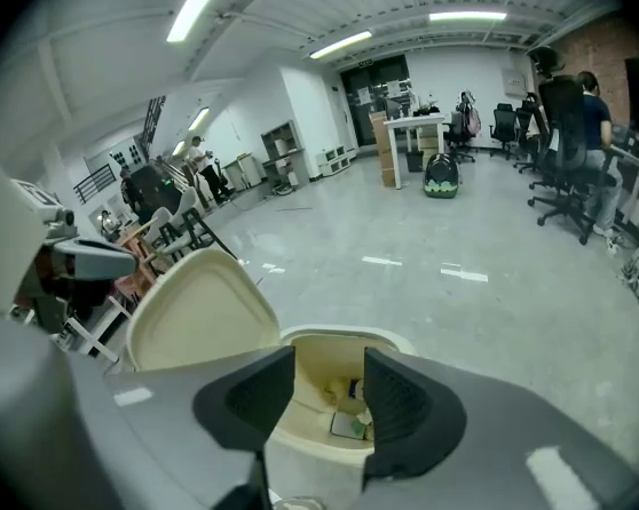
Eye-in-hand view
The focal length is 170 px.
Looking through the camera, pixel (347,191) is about 228.4 cm away.
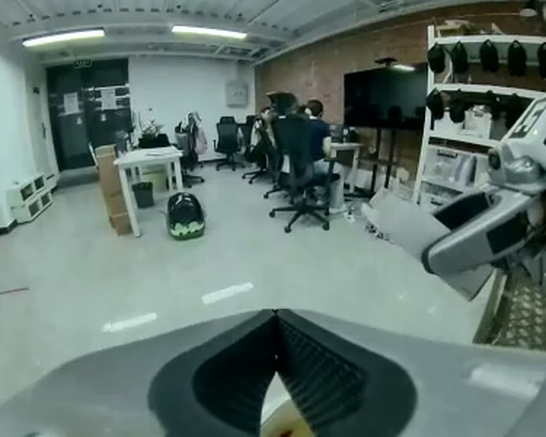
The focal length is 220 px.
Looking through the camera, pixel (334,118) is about 328.9 cm away.
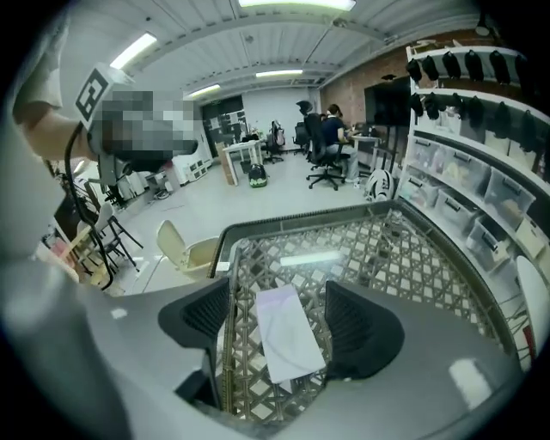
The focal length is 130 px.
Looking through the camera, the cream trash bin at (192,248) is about 68.3 cm away.
